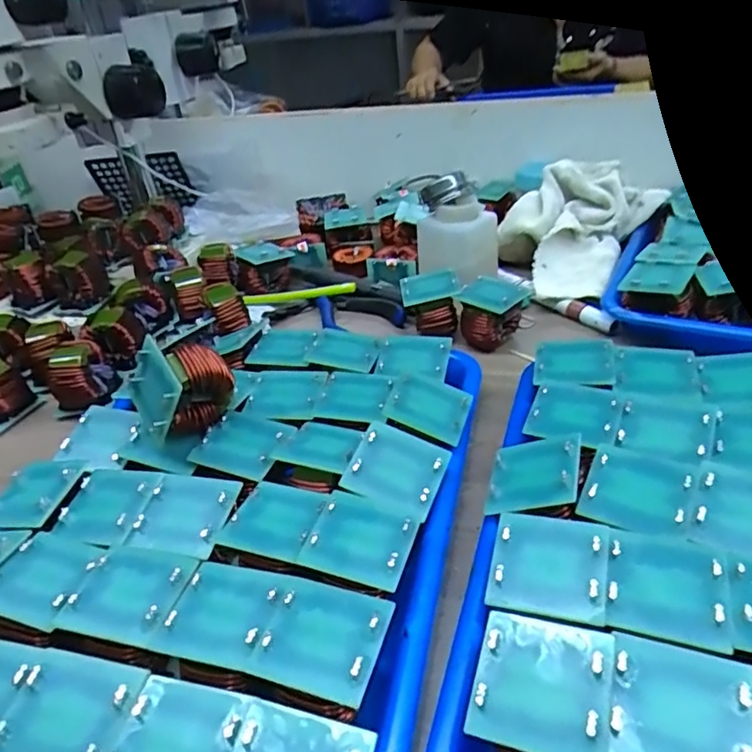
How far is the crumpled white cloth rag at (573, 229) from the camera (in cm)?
54.8
